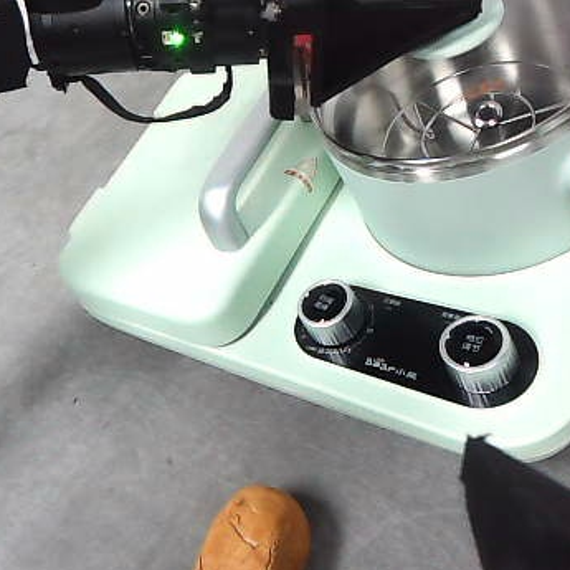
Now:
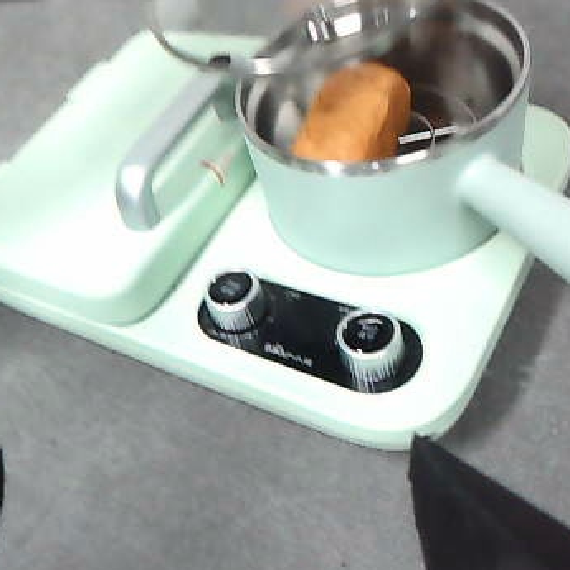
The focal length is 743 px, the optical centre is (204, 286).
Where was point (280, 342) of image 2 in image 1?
[381, 356]
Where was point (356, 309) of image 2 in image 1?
[461, 315]
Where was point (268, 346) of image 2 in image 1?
[369, 360]
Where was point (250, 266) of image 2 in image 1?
[343, 277]
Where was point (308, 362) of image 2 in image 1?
[412, 376]
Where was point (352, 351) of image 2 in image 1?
[458, 364]
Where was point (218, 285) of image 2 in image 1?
[311, 300]
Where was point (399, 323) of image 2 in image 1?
[508, 328]
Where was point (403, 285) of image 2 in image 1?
[513, 283]
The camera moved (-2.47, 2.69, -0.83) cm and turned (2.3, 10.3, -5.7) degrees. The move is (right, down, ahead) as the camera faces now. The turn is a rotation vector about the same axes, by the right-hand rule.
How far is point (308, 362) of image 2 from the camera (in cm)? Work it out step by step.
In image 1: (412, 376)
Lens distortion: small
With the camera's turn undone = (412, 376) rotated by (-2.3, -10.3, 5.7) degrees = (263, 416)
Shift in y = 416 − 362 = 54 px
Pixels from centre = 416 − 286 = 130 px
Depth = (focal length × move down − pixels from centre × move ahead) / shift = (743 × 2.69 − 130 × (-0.83)) / 54 = (1998.67 − (-107.9)) / 54 = 2106.57 / 54 = 39.0 cm
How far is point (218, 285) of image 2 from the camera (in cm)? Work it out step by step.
In image 1: (311, 300)
Lens distortion: small
With the camera's turn undone = (311, 300) rotated by (-2.3, -10.3, 5.7) degrees = (174, 333)
Shift in y = 333 − 285 = 48 px
Pixels from centre = 333 − 286 = 47 px
Depth = (focal length × move down − pixels from centre × move ahead) / shift = (743 × 2.69 − 47 × (-0.83)) / 48 = (1998.67 − (-39.01)) / 48 = 2037.68 / 48 = 42.5 cm
